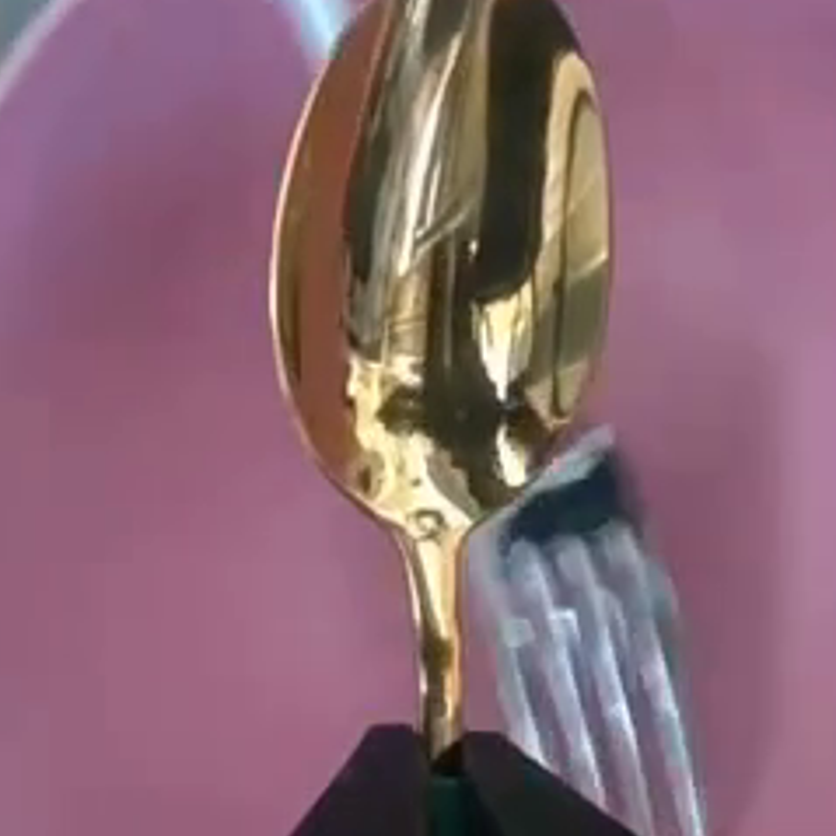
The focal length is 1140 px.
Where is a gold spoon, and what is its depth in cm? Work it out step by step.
Pixel: (442, 222)
Endpoints: (278, 351), (596, 351)
Size in the image = 596 - 278 = 318 px
True size ~ 2.8 cm
Depth = focal length * true size / size in the image = 1140 * 2.8 / 318 = 10.0 cm
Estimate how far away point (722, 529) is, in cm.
15.7
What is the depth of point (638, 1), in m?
0.174
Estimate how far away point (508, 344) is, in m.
0.099
